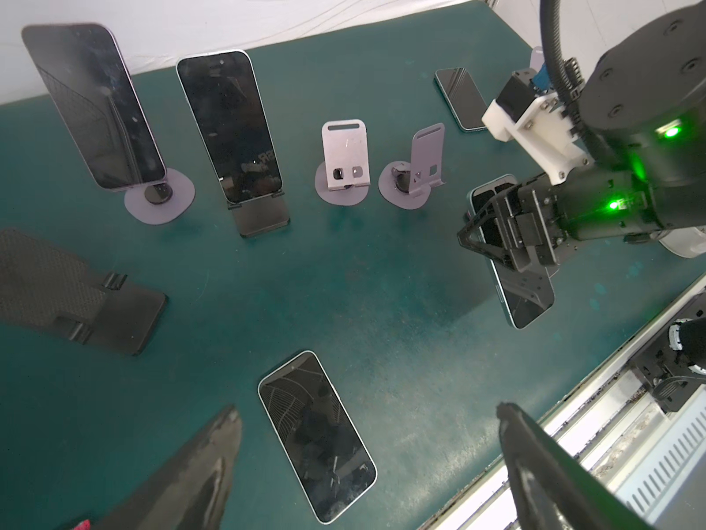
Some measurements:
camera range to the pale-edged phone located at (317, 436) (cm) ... 33
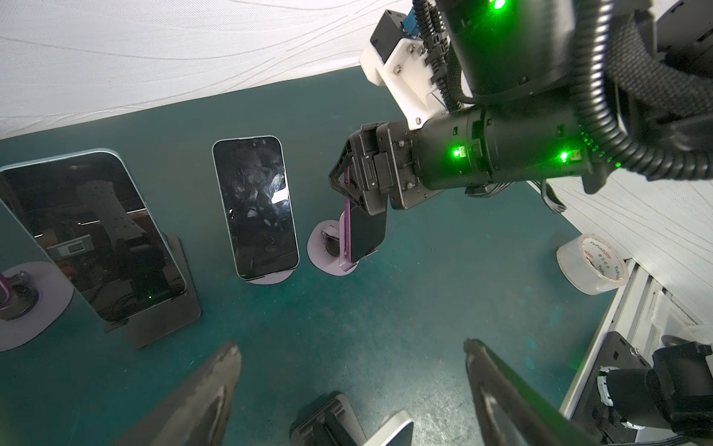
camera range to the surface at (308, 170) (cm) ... 45
